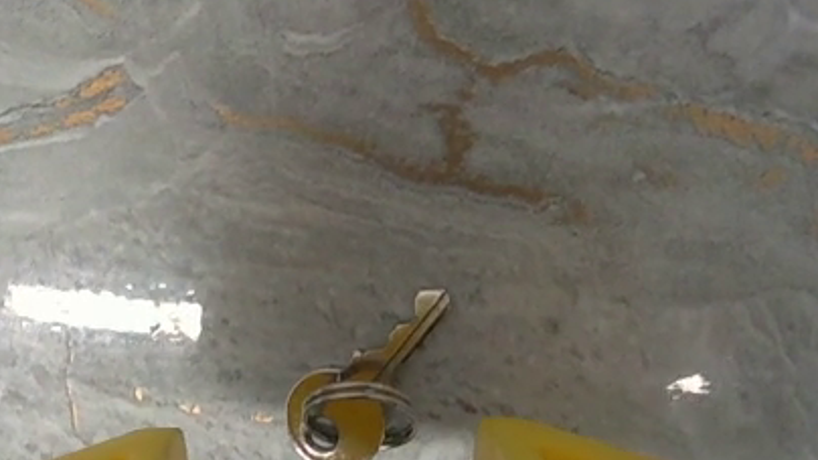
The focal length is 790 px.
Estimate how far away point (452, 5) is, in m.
0.094
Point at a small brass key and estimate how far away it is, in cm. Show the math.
Location: (349, 414)
Edges: (357, 350), (414, 429)
Span in pixels = sqrt((414 - 357)**2 + (429 - 350)**2) = 97 px
Actual span ~ 1.3 cm
Distance from the camera = focal length * actual span / span in pixels = 790 * 1.3 / 97 = 10.6 cm
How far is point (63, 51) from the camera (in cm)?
10.5
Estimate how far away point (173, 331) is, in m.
0.112
